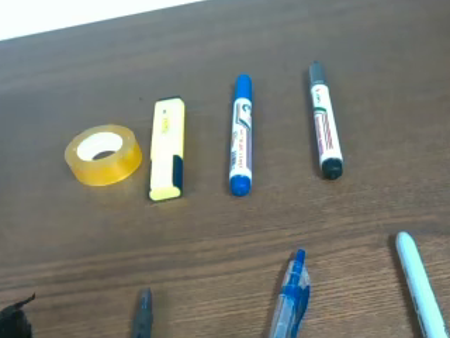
Seen from the wrist camera, if the arm fetches the tape roll and brings it back to the gripper's starting point, is the trip back a move to the left?
no
If you stood in front of the camera looking at it, would the tape roll be on your left?
no
